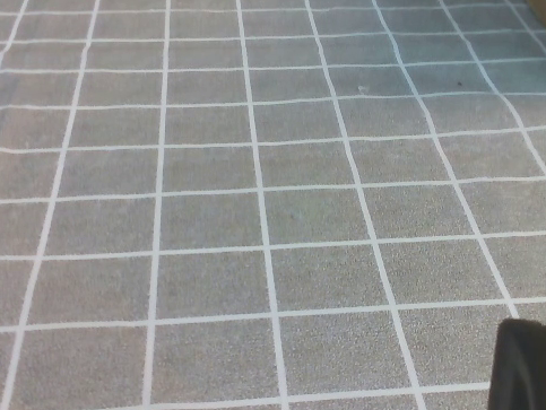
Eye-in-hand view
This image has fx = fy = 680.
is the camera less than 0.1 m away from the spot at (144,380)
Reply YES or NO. NO
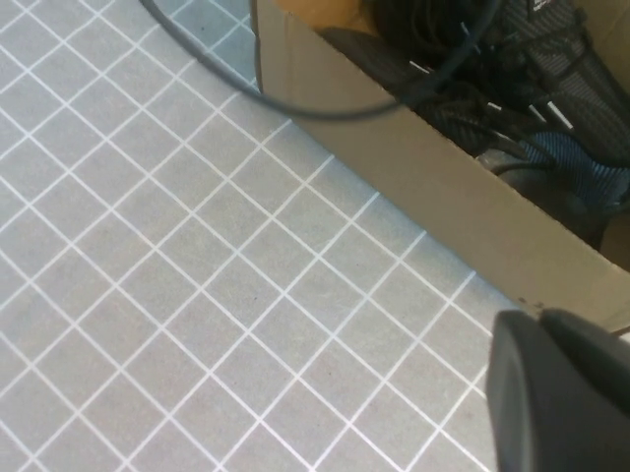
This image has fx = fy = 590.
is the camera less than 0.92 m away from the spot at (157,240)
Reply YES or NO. YES
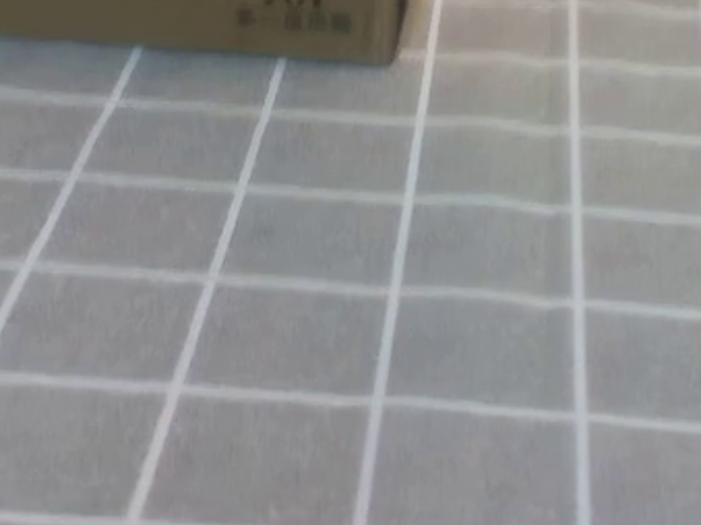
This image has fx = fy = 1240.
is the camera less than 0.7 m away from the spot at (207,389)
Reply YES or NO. YES
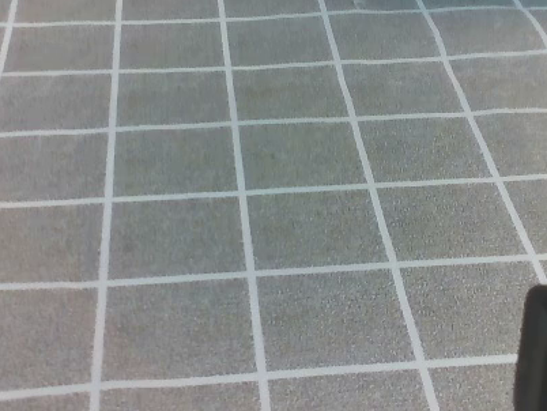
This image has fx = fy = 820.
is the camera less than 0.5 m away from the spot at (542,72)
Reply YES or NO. YES
